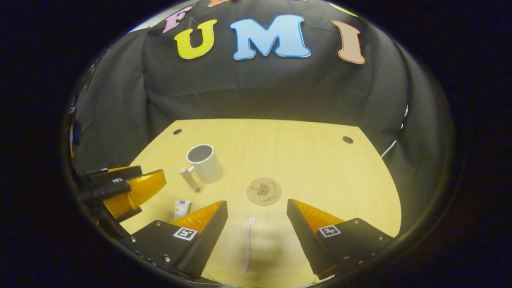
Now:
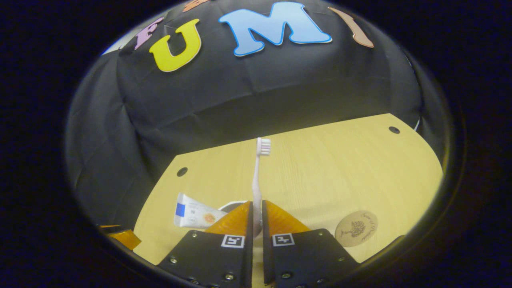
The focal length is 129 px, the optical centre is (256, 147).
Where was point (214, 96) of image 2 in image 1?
[213, 84]
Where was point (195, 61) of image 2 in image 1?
[206, 55]
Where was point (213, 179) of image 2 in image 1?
[194, 140]
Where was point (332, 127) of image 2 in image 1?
[292, 123]
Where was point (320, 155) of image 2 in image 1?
[267, 138]
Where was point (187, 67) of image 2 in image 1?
[200, 58]
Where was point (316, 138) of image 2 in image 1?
[273, 128]
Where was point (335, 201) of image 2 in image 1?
[257, 166]
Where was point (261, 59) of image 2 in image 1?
[251, 64]
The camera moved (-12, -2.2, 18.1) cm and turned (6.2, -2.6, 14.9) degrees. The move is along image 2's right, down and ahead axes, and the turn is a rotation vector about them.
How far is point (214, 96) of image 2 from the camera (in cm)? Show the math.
Match in image 1: (213, 84)
Lens distortion: too large to triangulate
Depth ≈ 44.3 cm
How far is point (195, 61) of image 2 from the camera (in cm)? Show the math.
Match in image 1: (206, 55)
Lens distortion: too large to triangulate
Depth ≈ 34.8 cm
